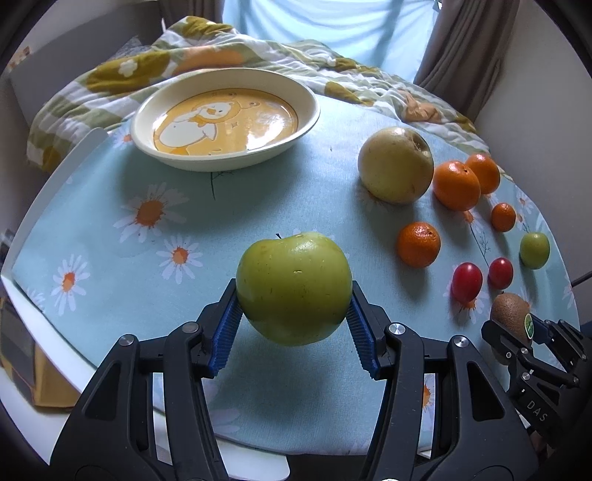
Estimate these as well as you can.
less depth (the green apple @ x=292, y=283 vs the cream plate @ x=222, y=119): the green apple
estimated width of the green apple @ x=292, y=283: 4.8 centimeters
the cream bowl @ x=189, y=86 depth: 23.5 centimeters
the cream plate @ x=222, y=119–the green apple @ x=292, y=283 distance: 21.5 centimeters
